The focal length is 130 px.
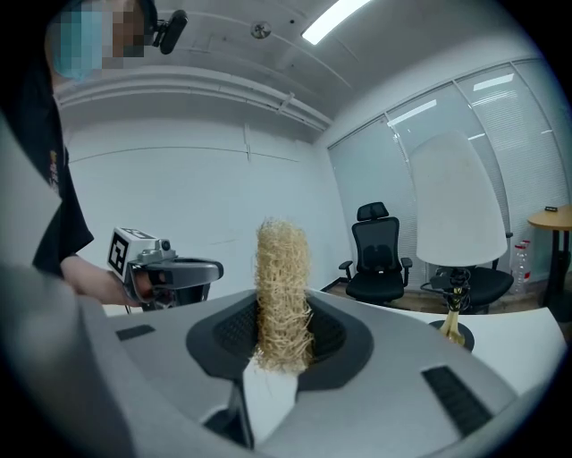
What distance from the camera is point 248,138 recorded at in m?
1.646

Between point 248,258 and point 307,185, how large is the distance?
4.631 feet

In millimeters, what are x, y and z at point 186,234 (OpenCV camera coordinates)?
(-967, 87, 1154)

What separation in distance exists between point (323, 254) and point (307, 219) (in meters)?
0.617

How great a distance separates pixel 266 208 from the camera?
1.653m

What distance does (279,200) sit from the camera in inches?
69.48

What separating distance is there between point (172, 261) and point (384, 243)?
1.625 metres

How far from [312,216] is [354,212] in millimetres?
664

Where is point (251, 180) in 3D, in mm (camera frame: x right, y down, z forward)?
(-416, -567, 1604)

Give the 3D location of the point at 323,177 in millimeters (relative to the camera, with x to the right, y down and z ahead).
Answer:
(692, -863, 2285)

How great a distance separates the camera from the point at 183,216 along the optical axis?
1.161 meters

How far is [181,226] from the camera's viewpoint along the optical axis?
1.141 meters

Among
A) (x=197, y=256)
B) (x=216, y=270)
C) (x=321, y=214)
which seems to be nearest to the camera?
(x=216, y=270)

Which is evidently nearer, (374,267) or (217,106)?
(374,267)

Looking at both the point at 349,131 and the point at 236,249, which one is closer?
the point at 236,249

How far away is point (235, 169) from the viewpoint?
1509 millimetres

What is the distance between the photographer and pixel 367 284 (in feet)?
3.637

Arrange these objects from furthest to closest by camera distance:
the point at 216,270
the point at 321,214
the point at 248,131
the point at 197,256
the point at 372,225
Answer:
1. the point at 321,214
2. the point at 248,131
3. the point at 372,225
4. the point at 197,256
5. the point at 216,270

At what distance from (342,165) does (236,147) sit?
63.88 inches

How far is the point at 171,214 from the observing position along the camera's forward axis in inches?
43.20

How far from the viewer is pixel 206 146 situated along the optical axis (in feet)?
4.408

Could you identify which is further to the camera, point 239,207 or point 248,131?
point 248,131

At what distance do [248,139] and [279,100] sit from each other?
0.708 m
